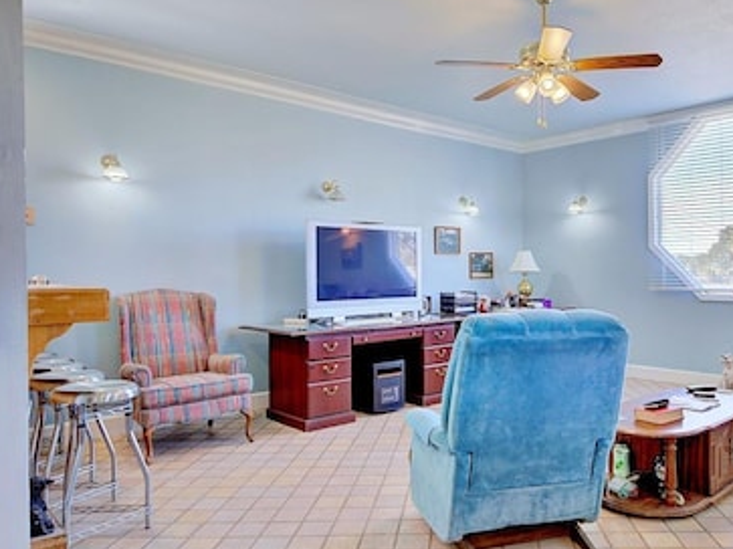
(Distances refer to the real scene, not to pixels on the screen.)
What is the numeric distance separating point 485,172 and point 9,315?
5.38 m

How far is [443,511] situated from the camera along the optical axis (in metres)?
2.31

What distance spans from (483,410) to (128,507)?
2069 millimetres

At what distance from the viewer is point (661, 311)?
18.8 feet

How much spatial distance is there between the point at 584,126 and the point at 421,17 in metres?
3.33

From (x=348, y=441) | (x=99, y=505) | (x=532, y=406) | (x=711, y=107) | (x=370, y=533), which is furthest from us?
(x=711, y=107)

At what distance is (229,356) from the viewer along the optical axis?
4494 millimetres

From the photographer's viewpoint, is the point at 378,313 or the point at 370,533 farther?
the point at 378,313

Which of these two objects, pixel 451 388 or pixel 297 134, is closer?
pixel 451 388

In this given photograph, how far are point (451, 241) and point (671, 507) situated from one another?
4135 mm

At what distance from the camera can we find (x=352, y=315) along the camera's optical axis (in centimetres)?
519

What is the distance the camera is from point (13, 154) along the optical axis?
239 cm

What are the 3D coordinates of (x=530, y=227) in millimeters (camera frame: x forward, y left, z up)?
(7099, -2092, 604)

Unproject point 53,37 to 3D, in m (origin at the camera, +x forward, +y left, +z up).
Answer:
(4.34, 2.07, 1.61)

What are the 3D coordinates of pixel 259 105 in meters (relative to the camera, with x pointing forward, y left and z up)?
(5.23, 0.88, 1.46)

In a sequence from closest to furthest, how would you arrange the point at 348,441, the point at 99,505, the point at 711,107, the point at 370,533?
the point at 370,533 < the point at 99,505 < the point at 348,441 < the point at 711,107

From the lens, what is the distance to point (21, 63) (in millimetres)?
2417

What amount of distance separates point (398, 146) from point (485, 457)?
4360 mm

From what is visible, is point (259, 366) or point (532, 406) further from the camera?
point (259, 366)

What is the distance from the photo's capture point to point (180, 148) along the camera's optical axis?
4.89 m

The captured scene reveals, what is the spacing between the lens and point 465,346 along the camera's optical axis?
208 cm

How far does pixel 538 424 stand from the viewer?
2187mm

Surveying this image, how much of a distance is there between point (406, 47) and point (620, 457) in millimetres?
3103
